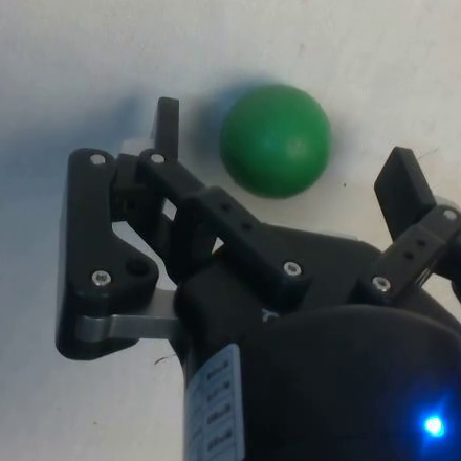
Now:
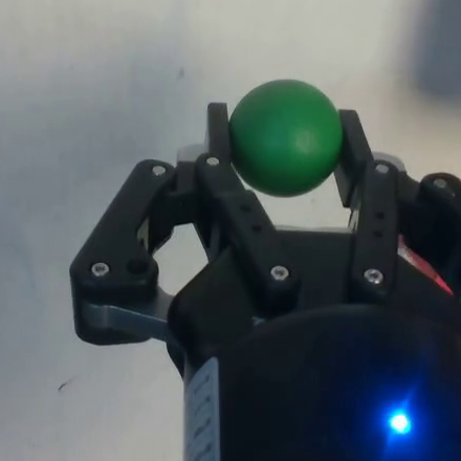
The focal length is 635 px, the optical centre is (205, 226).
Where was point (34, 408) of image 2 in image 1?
[116, 381]
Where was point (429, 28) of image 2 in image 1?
out of view
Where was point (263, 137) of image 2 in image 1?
moved
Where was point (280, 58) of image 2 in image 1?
out of view
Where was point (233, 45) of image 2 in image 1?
out of view
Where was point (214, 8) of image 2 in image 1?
out of view
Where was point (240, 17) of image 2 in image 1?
out of view
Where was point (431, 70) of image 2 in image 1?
out of view
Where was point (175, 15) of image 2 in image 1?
out of view
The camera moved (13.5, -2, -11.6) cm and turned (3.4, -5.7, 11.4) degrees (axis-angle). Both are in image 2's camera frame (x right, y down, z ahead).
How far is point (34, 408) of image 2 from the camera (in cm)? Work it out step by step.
Match in image 1: (116, 381)
Lens distortion: small
Corrected for the turn = (116, 381) rotated by (-3.4, 5.7, -11.4) degrees = (215, 429)
Disparity in x = 215 - 34 = 181 px
Pixels from centre = 215 - 205 = 10 px
Depth = (focal length * move right - pixels from centre * move ahead) / disparity = (635 * 13.5 - 10 * (-11.6)) / 181 = (8572.5 - (-116)) / 181 = 8688.5 / 181 = 48.0 cm
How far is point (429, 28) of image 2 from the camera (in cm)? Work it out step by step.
Match in image 1: out of view, so can't triangulate
Estimated depth ≈ 36.1 cm
